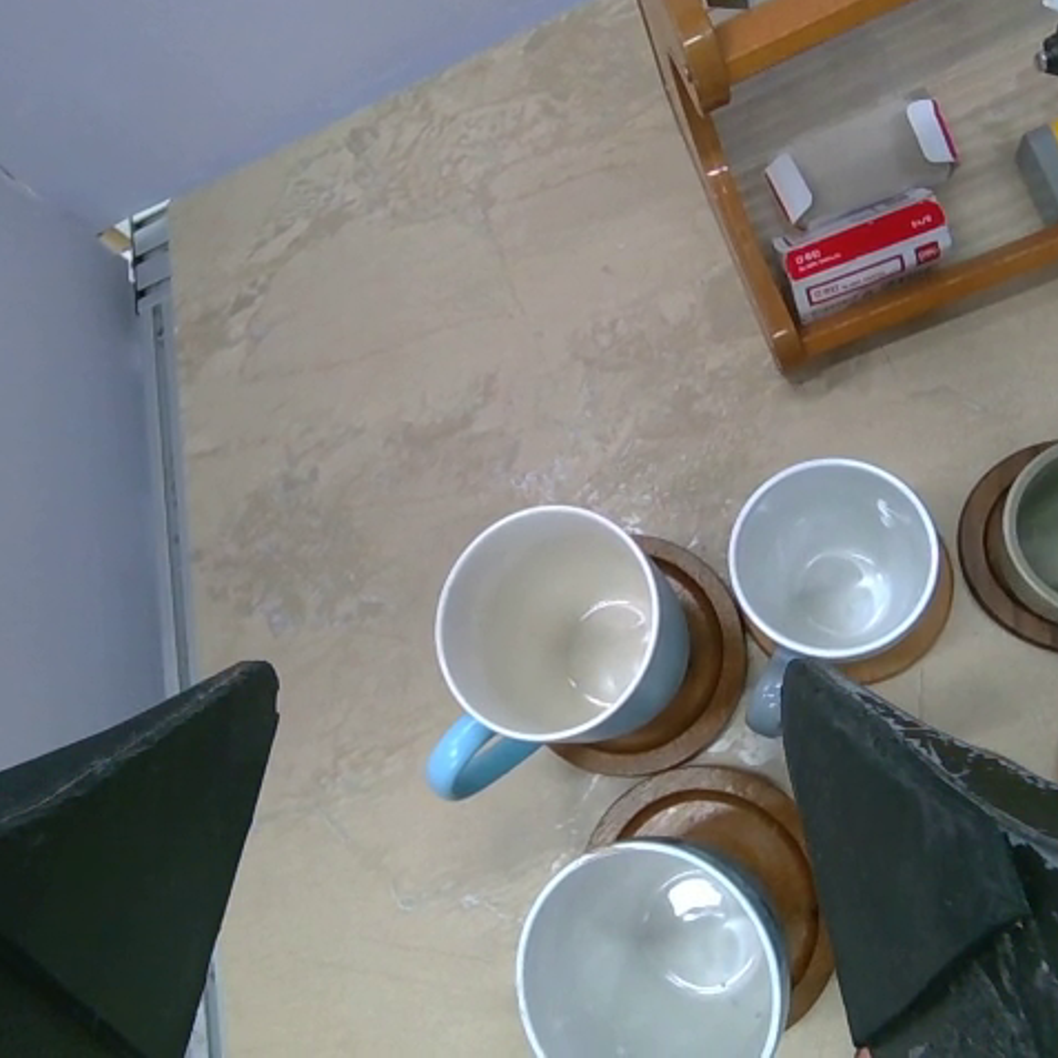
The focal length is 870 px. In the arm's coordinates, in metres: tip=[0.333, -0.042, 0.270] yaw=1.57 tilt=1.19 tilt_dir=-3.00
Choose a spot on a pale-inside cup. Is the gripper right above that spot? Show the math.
Pale-inside cup: at (648, 957)
Where the gripper would land: (743, 767)
Gap right in the picture ≈ -0.040 m
Gap up in the picture ≈ -0.073 m
Picture right, in the arm's axes = (cos(yaw), sin(yaw)) = (cos(1.57), sin(1.57)) = (0.001, 1.000)
Picture up, in the arm's axes = (-sin(yaw), cos(yaw)) = (-1.000, 0.001)
Move = gap right · picture right + gap up · picture up = -0.040 · (0.001, 1.000) + (-0.073) · (-1.000, 0.001) = (0.073, -0.040) m
Target = tip + move = (0.333, -0.042) + (0.073, -0.040) = (0.406, -0.082) m
Distance to move = √(0.073² + (-0.040)²) = 0.083 m
Lined up (within 0.02 m)? 0.083 ≥ 0.02, so no
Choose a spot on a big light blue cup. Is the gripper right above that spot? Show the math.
Big light blue cup: at (560, 626)
Where the gripper would land: (743, 767)
Gap right in the picture ≈ -0.073 m
Gap up in the picture ≈ 0.062 m
Picture right, in the arm's axes = (cos(yaw), sin(yaw)) = (cos(1.57), sin(1.57)) = (0.001, 1.000)
Picture up, in the arm's axes = (-sin(yaw), cos(yaw)) = (-1.000, 0.001)
Move = gap right · picture right + gap up · picture up = -0.073 · (0.001, 1.000) + 0.062 · (-1.000, 0.001) = (-0.062, -0.073) m
Target = tip + move = (0.333, -0.042) + (-0.062, -0.073) = (0.271, -0.115) m
Distance to move = √((-0.062)² + (-0.073)²) = 0.096 m
Lined up (within 0.02 m)? 0.096 ≥ 0.02, so no
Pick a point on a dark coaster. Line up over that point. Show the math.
Dark coaster: at (699, 713)
Where the gripper would land: (743, 767)
Gap right in the picture ≈ -0.016 m
Gap up in the picture ≈ 0.023 m
Picture right, in the arm's axes = (cos(yaw), sin(yaw)) = (cos(1.57), sin(1.57)) = (0.001, 1.000)
Picture up, in the arm's axes = (-sin(yaw), cos(yaw)) = (-1.000, 0.001)
Move = gap right · picture right + gap up · picture up = -0.016 · (0.001, 1.000) + 0.023 · (-1.000, 0.001) = (-0.023, -0.016) m
Target = tip + move = (0.333, -0.042) + (-0.023, -0.016) = (0.310, -0.058) m
Distance to move = √((-0.023)² + (-0.016)²) = 0.028 m
Lined up already (within 0.02 m)? 0.028 ≥ 0.02, so no
